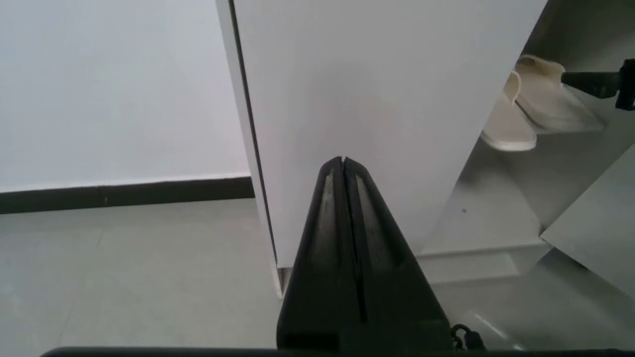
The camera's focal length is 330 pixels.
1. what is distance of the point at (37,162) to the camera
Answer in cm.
56.1 cm.
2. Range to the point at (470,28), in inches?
8.8 in.
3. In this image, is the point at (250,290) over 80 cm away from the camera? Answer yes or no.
No.
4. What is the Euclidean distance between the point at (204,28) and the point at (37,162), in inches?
15.8 in.
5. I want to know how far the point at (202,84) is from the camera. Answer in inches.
19.1 in.
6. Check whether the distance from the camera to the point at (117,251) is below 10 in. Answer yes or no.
No.
